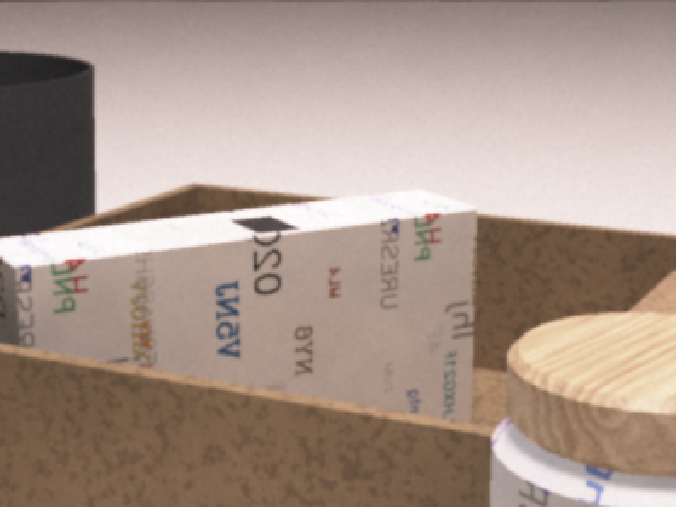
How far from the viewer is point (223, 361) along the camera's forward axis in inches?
21.33

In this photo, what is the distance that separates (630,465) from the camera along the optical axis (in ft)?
0.864

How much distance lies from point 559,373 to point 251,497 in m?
0.184

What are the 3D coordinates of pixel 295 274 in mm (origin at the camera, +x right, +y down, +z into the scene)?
(-16, 8, 549)

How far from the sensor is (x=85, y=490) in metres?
0.466

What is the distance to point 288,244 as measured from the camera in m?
0.545

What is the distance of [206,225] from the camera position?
55.3 cm

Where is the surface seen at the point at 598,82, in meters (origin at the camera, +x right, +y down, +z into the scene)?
(0.302, -0.198, 1.695)

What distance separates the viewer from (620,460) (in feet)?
0.866

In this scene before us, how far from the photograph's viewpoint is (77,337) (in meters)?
0.510

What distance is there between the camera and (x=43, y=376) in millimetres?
464
